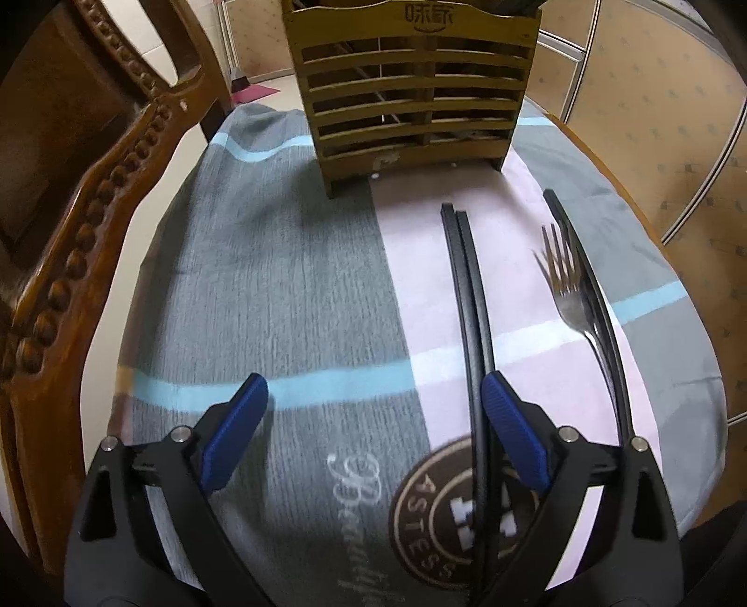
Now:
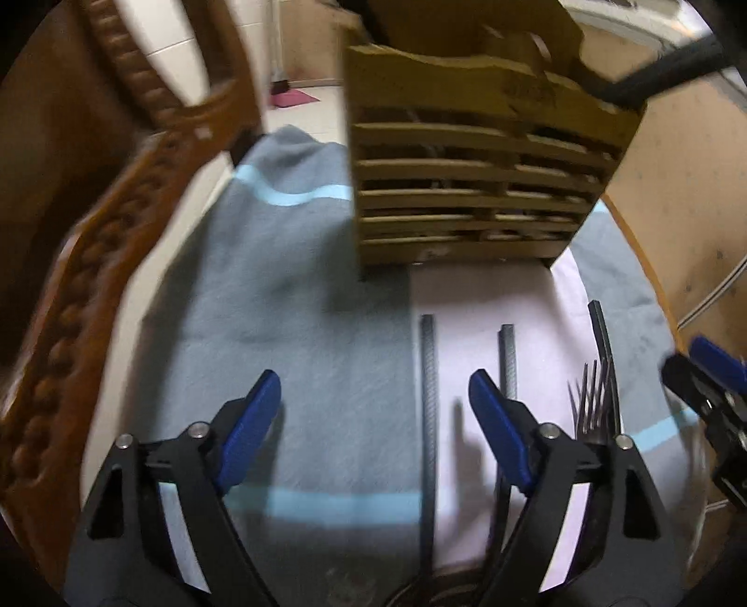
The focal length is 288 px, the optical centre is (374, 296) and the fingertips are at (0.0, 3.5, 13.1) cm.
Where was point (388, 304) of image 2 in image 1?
[354, 210]
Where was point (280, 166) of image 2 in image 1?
[250, 132]
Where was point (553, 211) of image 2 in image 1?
[482, 110]
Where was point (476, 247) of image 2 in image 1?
[423, 151]
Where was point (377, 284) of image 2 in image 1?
[343, 197]
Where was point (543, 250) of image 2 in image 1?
[486, 151]
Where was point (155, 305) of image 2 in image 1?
[154, 250]
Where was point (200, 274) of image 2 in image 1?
[190, 221]
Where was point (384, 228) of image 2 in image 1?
[338, 143]
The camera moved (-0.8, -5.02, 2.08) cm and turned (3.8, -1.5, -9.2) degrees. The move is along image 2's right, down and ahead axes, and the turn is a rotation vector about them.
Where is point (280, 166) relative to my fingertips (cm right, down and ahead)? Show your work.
Match in image 1: (250, 132)
Lens distortion: too large to triangulate
Depth ≈ 22.3 cm
Right of the camera ≈ -8.2 cm
Down from the camera ≈ -11.3 cm
From the fingertips = (right, down, depth) - fingertips = (-8.2, -11.3, 22.3) - (0.0, 3.5, 13.1) = (-8.2, -14.8, 9.2) cm
Between the fingers? no
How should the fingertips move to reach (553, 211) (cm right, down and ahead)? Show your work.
Match in image 1: (482, 110)
Lens distortion: too large to triangulate
Depth ≈ 14.0 cm
Right of the camera ≈ 10.6 cm
Down from the camera ≈ -5.0 cm
From the fingertips = (right, down, depth) - fingertips = (10.6, -5.0, 14.0) - (0.0, 3.5, 13.1) = (10.6, -8.5, 0.9) cm
Between the fingers? no
